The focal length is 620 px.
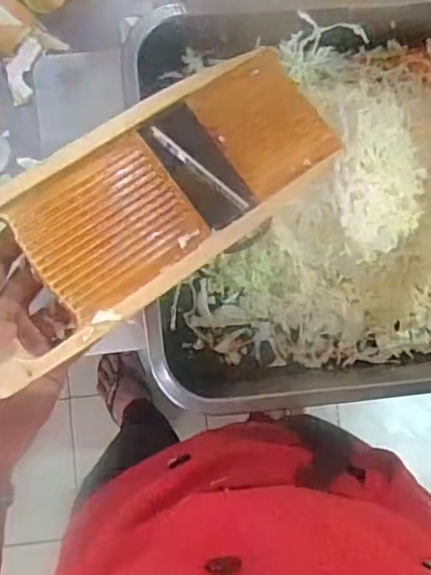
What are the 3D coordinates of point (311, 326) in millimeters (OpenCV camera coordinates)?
(86, 34, 567)

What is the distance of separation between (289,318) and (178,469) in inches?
6.79

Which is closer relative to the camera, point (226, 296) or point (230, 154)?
point (230, 154)

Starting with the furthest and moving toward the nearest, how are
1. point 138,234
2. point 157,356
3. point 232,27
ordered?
point 232,27, point 157,356, point 138,234

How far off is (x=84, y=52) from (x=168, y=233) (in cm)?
28.1

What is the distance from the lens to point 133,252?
1.224ft

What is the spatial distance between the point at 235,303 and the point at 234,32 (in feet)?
0.807

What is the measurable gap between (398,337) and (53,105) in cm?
38.5

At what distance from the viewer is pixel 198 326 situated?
0.561 m

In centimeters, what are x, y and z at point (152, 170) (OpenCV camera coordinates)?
(-3.9, -7.3, 38.2)

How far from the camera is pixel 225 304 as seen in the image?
22.39 inches

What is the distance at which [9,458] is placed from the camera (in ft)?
1.234

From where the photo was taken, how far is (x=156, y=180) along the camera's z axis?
383 mm

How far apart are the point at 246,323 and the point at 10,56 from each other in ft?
1.086

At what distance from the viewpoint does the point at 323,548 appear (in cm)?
33.6

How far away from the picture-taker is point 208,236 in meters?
0.386

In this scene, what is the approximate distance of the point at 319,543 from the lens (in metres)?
0.339

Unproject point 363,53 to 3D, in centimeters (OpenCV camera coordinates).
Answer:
(13.7, -21.8, 57.2)

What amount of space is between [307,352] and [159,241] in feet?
0.802

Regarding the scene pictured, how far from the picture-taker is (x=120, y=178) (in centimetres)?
37.6

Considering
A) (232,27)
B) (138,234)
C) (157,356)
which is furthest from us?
(232,27)

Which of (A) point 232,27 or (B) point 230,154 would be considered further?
(A) point 232,27

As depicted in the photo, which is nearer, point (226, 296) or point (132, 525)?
point (132, 525)
